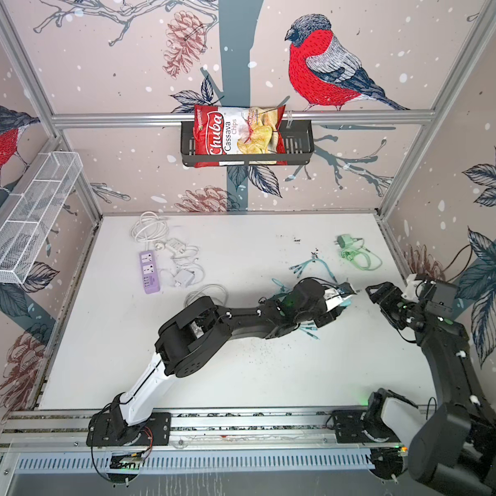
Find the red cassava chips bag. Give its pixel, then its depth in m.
(218, 130), 0.911 m
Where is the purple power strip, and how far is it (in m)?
(150, 271), 1.030 m
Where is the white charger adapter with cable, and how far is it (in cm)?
(186, 270), 104.8 cm
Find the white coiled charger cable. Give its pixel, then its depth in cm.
(153, 228), 119.1 cm
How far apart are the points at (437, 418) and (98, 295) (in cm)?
92.3
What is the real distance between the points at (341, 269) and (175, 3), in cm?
94.4
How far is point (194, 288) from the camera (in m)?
1.006
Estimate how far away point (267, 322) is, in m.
0.648
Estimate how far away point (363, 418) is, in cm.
74.0
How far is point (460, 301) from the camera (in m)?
0.871
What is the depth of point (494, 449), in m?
0.389
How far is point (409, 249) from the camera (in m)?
1.119
